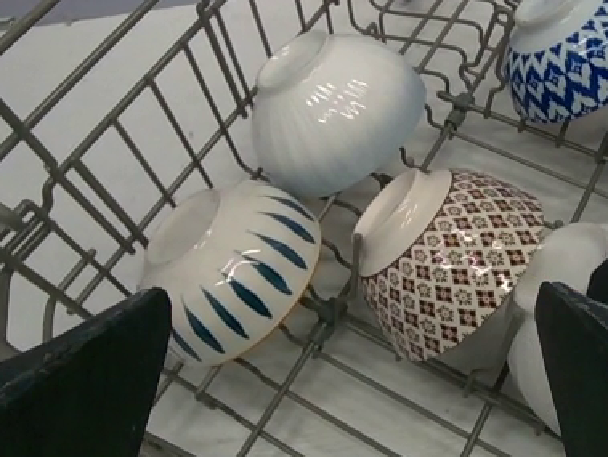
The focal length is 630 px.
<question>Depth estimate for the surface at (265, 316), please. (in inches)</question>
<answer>Roughly 11.7 in from the viewpoint.</answer>
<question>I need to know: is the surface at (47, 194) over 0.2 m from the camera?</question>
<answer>Yes.</answer>
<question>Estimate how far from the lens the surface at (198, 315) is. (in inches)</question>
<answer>That's 12.0 in.</answer>
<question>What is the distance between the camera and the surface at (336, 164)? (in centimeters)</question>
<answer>Depth: 35.3 cm.</answer>
